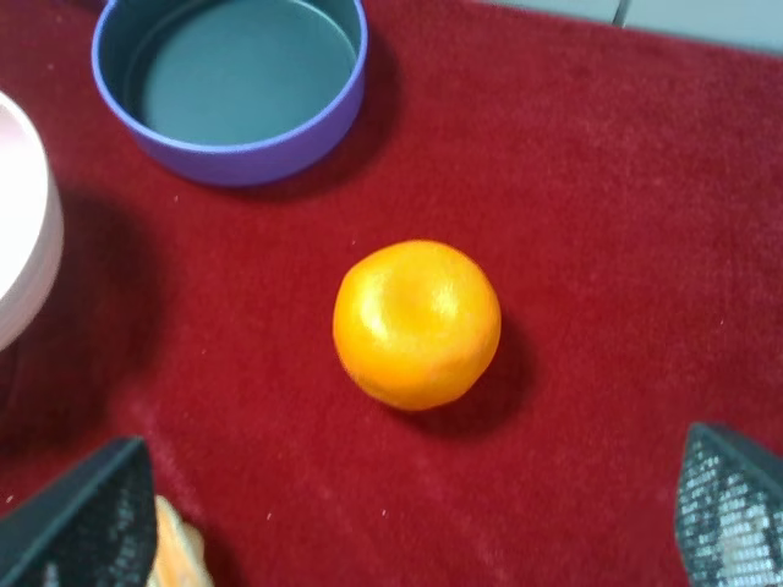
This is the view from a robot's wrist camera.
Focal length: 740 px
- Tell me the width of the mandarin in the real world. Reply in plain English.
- roughly 7.3 centimetres
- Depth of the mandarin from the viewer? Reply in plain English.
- About 30.5 centimetres from the camera.
